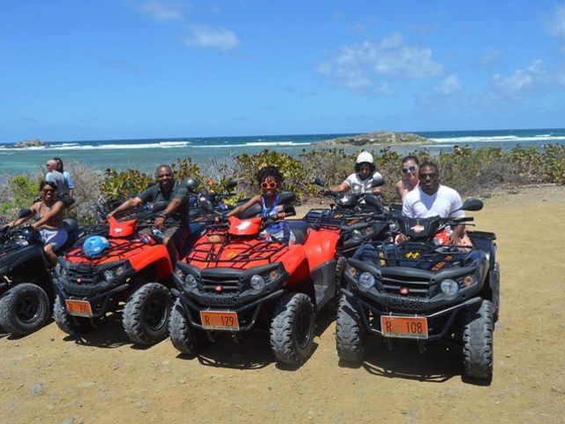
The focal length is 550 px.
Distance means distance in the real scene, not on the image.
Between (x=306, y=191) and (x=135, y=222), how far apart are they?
10.3 m

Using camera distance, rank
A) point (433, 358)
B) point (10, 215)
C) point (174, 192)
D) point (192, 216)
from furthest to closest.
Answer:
point (10, 215) > point (192, 216) > point (174, 192) > point (433, 358)

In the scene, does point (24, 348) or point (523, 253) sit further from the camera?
point (523, 253)

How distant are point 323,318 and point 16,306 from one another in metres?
3.53

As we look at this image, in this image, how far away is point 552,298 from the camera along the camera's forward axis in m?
6.75

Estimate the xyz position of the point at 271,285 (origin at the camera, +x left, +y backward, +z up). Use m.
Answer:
(0.10, -4.89, -0.65)

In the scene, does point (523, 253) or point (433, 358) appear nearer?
point (433, 358)

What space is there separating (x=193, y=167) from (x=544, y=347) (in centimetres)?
1079

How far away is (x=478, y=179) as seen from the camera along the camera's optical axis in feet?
57.3

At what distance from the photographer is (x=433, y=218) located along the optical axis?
5.20 metres

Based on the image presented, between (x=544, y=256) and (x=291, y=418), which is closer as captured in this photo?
(x=291, y=418)

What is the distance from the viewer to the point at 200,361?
17.5 ft

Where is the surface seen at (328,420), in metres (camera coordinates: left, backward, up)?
(-0.35, -4.19, -1.57)

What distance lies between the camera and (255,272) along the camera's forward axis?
489 centimetres

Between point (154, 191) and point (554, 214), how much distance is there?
371 inches

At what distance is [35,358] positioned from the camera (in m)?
5.71

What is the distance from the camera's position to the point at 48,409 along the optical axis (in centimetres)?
458

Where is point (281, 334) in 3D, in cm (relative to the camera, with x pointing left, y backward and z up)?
(1, -487, -108)

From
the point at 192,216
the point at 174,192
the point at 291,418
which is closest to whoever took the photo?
the point at 291,418

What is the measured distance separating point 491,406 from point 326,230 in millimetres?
2851

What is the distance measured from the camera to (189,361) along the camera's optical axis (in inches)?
211

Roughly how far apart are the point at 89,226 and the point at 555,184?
49.9 ft

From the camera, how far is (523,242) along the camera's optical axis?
9.95 m
